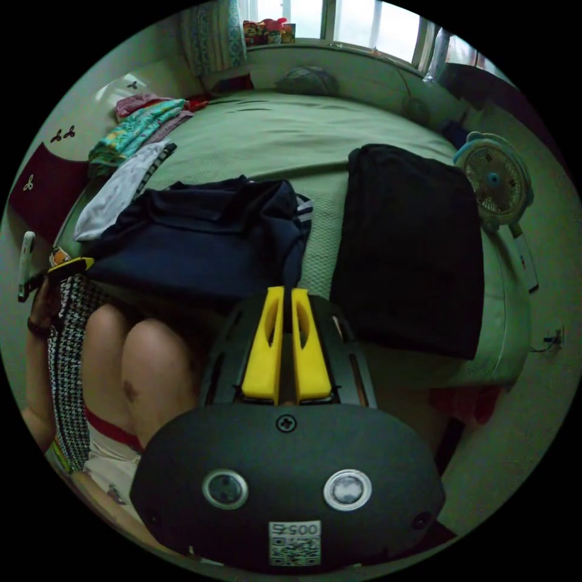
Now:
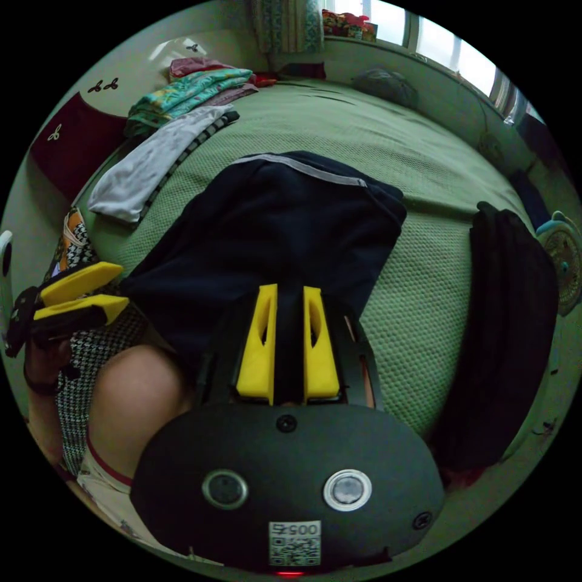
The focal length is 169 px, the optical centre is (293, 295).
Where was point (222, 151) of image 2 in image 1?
[167, 177]
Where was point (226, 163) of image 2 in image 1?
[170, 186]
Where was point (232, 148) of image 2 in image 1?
[173, 173]
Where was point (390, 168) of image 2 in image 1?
[282, 154]
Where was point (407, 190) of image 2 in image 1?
[292, 165]
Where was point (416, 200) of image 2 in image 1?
[295, 169]
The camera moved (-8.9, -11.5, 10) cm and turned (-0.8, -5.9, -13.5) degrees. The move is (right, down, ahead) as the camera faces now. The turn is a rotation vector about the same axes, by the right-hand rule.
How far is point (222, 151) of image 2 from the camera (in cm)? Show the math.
Same point in image 1: (167, 177)
Lens distortion: too large to triangulate
Depth ≈ 24.3 cm
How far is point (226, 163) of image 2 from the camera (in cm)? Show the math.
Same point in image 1: (170, 186)
Lens distortion: too large to triangulate
Depth ≈ 23.3 cm
